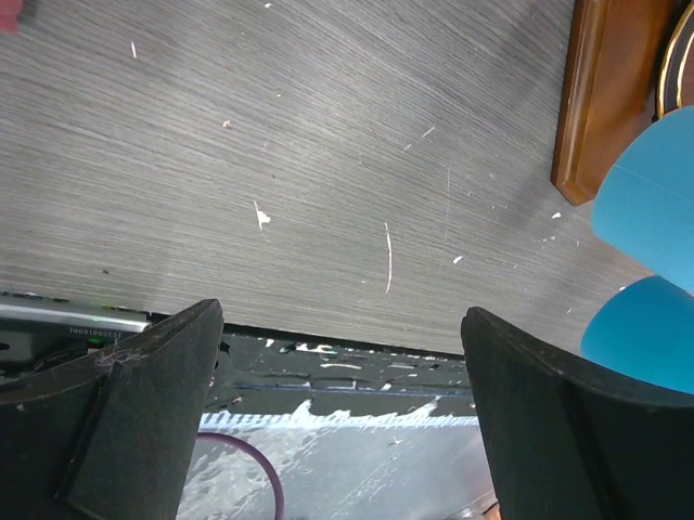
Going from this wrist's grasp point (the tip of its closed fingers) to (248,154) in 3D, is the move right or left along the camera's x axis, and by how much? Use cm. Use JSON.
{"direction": "left", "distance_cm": 5.7}

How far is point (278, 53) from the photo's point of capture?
0.745 ft

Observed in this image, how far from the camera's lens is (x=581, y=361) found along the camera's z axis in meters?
0.096

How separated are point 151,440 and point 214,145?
187 mm

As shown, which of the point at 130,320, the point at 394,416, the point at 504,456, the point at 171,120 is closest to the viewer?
the point at 504,456

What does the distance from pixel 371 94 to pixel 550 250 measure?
27.1cm

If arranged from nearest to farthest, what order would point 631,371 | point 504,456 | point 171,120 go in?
1. point 504,456
2. point 171,120
3. point 631,371

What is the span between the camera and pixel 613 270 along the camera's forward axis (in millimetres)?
500

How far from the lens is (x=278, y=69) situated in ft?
0.762

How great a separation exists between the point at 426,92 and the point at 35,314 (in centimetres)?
29.1

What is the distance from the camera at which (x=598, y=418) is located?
7.1 cm

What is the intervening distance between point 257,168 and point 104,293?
133 mm

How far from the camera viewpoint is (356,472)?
59.6 cm

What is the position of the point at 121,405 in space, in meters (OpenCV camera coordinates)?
(-0.045, 0.029, 0.084)

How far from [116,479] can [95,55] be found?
19.8cm

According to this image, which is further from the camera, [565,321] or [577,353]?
[577,353]

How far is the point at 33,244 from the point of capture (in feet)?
0.801

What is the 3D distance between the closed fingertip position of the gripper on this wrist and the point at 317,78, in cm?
15.4

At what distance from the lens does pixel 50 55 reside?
194mm

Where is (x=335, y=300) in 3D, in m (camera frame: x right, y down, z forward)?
(-0.010, 0.033, 0.364)

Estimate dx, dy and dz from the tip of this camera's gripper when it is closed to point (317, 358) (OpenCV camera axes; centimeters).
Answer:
(-2.6, 7.5, 25.6)

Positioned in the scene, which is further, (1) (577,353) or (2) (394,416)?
(1) (577,353)

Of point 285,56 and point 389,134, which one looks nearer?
point 285,56

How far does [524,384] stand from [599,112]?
0.965ft

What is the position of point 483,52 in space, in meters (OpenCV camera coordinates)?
(0.087, -0.134, 0.268)

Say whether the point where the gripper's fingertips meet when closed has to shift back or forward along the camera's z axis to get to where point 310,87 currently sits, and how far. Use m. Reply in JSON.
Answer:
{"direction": "forward", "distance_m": 0.095}

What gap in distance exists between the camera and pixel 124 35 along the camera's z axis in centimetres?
19.8
